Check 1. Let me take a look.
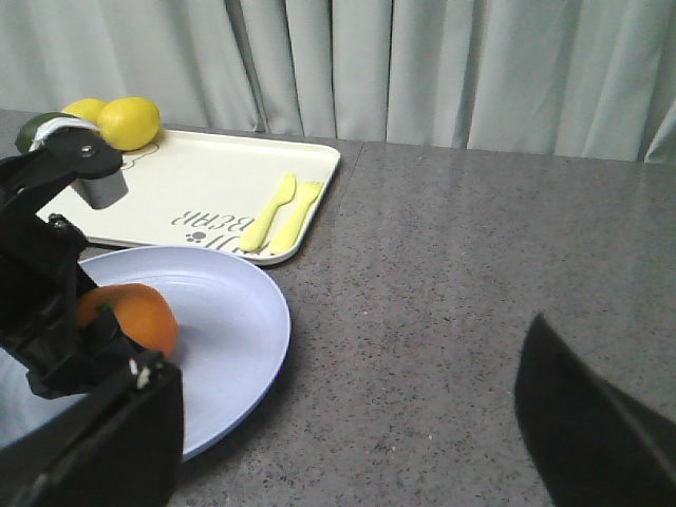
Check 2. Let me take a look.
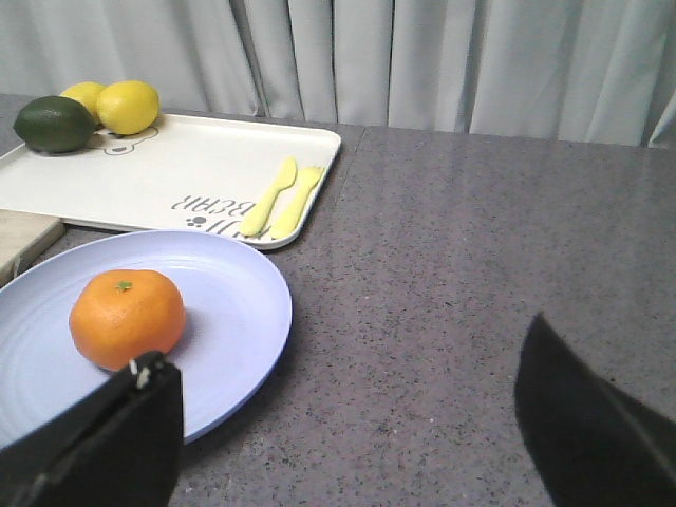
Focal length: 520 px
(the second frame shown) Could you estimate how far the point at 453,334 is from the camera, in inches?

The distance between the lens and the point at 453,334 is 15.8 inches.

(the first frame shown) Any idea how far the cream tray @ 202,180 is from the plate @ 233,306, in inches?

Straight-line distance, the cream tray @ 202,180 to the plate @ 233,306: 9.6 inches.

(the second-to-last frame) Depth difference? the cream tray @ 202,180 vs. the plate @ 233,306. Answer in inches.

The depth of the cream tray @ 202,180 exceeds that of the plate @ 233,306 by 7.6 inches.

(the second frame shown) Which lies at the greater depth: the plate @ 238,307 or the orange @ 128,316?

Of the plate @ 238,307 and the orange @ 128,316, the one with the larger depth is the plate.

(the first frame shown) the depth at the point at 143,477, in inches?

Looking through the camera, the point at 143,477 is about 3.9 inches away.

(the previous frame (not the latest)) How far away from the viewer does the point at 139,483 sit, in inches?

Relative to the camera, the point at 139,483 sits at a depth of 3.8 inches.

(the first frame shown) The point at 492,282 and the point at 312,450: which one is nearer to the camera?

Of the point at 312,450 and the point at 492,282, the one nearer the lens is the point at 312,450.

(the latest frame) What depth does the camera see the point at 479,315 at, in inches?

The point at 479,315 sits 16.5 inches from the camera.

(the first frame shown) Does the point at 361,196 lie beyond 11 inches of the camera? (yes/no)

Yes

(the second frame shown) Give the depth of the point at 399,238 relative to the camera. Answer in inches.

Looking through the camera, the point at 399,238 is about 19.9 inches away.

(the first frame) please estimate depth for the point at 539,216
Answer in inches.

The camera sees the point at 539,216 at a depth of 22.4 inches.

